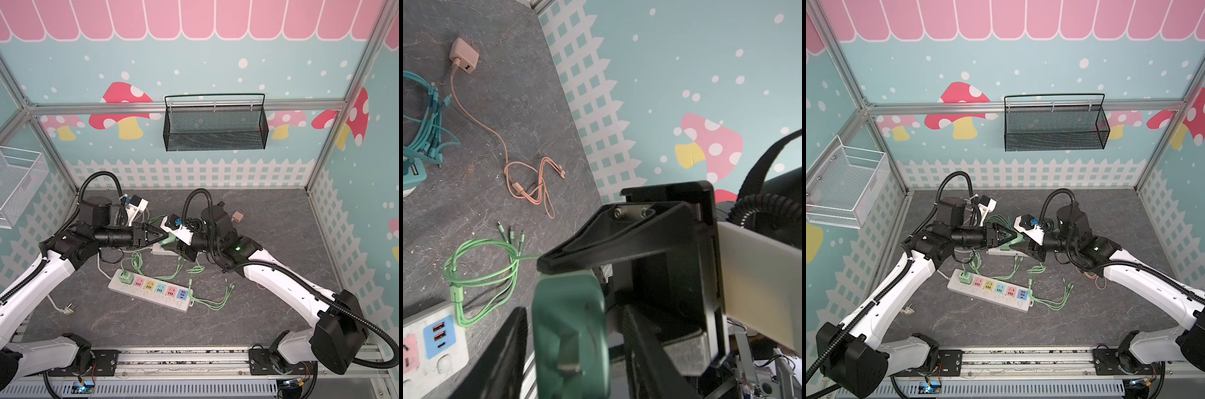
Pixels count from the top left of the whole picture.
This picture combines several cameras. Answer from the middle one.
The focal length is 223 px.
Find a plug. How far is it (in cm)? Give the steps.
Pixel: (567, 328)
Endpoints: (533, 339), (607, 333)
Span in the image = √((607 − 533)² + (339 − 333)²) = 74 px
True span ≈ 2.5 cm
Depth = focal length × true span / span in the image = 223 × 2.5 / 74 = 7.5 cm
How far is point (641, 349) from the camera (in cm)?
6.8
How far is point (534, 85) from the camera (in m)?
0.589
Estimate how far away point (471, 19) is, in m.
0.460
